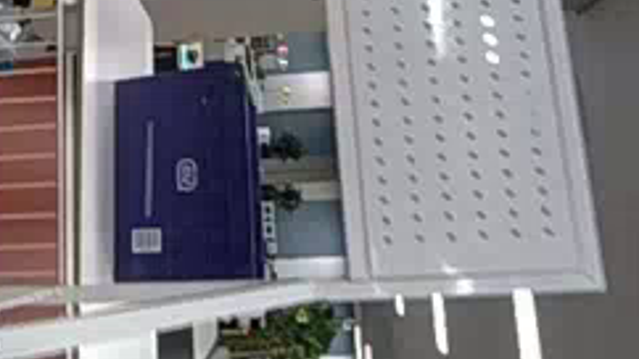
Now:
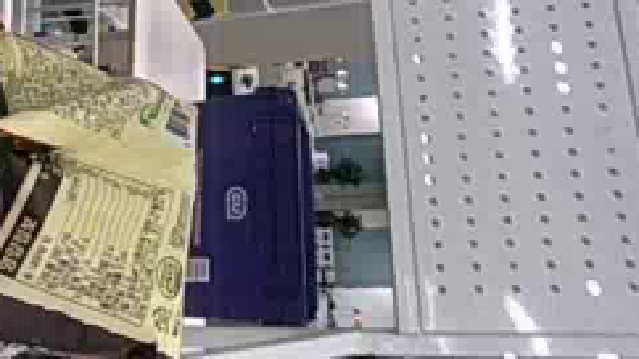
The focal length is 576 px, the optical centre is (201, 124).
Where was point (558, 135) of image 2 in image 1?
[487, 100]
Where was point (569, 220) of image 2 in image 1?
[496, 175]
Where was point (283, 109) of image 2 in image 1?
[231, 83]
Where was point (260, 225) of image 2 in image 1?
[211, 195]
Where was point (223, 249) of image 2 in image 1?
[174, 219]
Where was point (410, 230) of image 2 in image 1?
[360, 188]
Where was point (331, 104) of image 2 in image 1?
[272, 80]
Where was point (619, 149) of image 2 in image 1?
[539, 111]
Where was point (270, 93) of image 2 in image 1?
[219, 67]
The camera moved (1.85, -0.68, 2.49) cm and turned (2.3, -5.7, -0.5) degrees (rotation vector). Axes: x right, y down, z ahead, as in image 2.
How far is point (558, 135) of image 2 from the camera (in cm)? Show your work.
Match in image 1: (487, 100)
Lens distortion: small
Without the rotation = (487, 100) rotated by (-2.3, 5.7, 0.5) degrees = (562, 125)
Parallax in y = 125 − 135 = -10 px
Pixels from centre = 125 − 124 = 1 px
Depth = (focal length × move down − pixels from centre × move ahead) ÷ parallax = (576 × (-0.68) − 1 × 2.49) ÷ (-10) = (-391.68 − 2.49) ÷ (-10) = -394.17 ÷ (-10) = 39.4 cm
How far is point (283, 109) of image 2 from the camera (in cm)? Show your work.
Match in image 1: (231, 83)
Lens distortion: small
Without the rotation = (231, 83) rotated by (-2.3, 5.7, 0.5) degrees = (289, 106)
Parallax in x = 289 − 283 = 6 px, too small to triangulate
Estimated depth ≈ 130.8 cm
